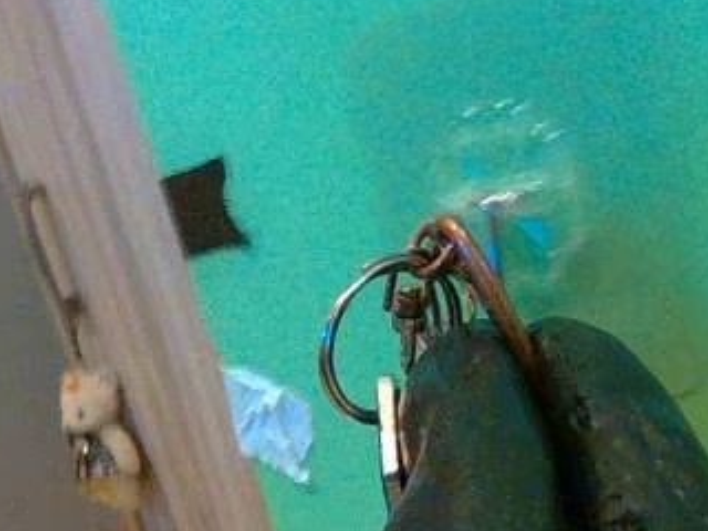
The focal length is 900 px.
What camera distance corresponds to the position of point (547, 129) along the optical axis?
12.6cm

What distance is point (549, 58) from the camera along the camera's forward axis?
12.3 cm

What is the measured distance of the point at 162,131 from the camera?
0.206 metres

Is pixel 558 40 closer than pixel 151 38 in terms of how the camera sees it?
Yes

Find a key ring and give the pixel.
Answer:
[394, 332]

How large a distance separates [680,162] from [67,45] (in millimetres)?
433

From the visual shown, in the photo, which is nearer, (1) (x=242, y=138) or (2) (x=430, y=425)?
(2) (x=430, y=425)

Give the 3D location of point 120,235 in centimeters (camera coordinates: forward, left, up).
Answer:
(49.1, 12.1, 1.5)

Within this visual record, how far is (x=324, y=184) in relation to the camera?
0.551 ft

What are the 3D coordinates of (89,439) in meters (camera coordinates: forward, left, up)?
(0.589, 0.167, -0.112)

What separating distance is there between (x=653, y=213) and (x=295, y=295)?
0.292ft

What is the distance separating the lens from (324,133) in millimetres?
164

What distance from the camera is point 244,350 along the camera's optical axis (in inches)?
8.31

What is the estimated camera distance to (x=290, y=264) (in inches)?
7.31

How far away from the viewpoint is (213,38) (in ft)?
0.591

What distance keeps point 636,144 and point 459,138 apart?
3.1cm

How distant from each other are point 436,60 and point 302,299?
0.066 meters

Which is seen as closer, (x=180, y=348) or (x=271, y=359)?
(x=271, y=359)
